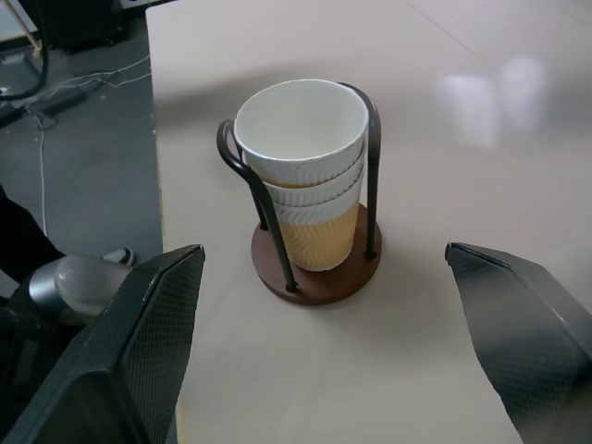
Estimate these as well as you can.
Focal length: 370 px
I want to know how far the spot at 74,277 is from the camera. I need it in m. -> ~0.408 meters
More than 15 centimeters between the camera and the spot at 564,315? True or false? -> false
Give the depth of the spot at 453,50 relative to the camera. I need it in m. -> ~0.441 meters
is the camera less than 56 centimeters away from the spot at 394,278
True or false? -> true
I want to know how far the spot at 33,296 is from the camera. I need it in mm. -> ~389 millimeters
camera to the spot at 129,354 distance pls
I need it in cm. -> ~6.0 centimeters
